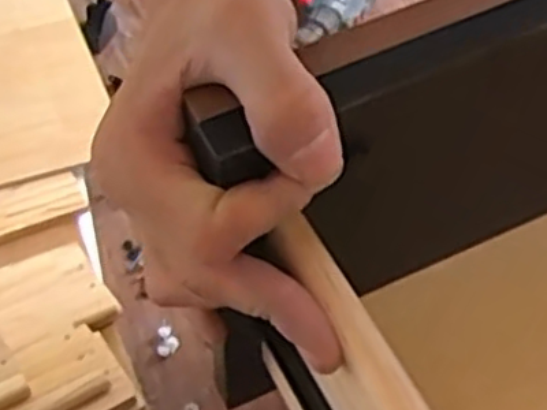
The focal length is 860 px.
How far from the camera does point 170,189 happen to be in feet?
0.868

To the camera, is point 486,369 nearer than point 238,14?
No

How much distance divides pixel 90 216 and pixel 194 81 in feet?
2.467

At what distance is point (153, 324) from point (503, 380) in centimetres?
62.8

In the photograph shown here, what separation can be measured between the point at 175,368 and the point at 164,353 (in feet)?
0.073

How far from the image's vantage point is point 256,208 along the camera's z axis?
266mm

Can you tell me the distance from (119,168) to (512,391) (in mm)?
202

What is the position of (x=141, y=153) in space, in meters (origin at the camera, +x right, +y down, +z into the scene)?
(-0.042, -0.016, 0.267)

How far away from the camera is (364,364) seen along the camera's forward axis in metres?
0.275

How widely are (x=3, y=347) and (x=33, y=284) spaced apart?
11.0 cm

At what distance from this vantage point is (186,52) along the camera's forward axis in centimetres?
26.5

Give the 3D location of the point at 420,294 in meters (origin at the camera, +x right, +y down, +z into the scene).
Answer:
(0.065, 0.040, 0.394)

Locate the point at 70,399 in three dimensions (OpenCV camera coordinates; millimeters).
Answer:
(-183, 175, 751)

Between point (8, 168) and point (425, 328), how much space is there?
0.727 meters

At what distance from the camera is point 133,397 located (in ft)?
2.531

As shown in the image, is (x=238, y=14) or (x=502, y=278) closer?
(x=238, y=14)

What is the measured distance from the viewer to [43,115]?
104.9cm

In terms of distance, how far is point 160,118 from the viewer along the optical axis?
0.885 feet

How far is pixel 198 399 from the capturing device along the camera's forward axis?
899 mm

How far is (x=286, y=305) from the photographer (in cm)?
27.7
